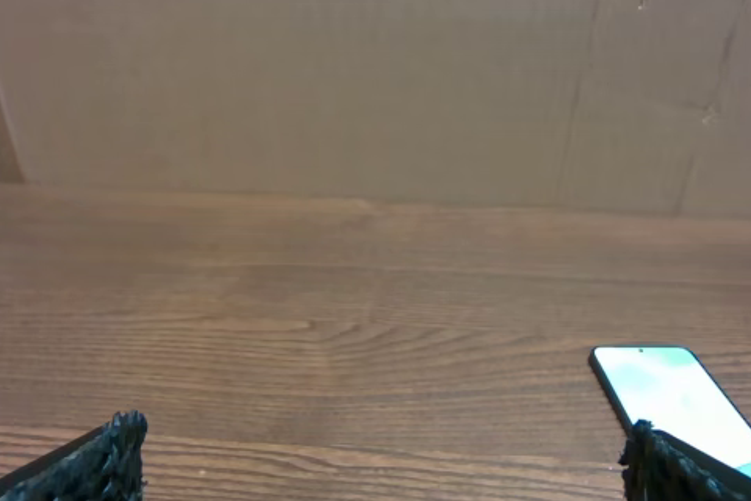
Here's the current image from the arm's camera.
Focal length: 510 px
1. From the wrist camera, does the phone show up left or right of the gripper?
right
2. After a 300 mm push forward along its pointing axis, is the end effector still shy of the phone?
nope
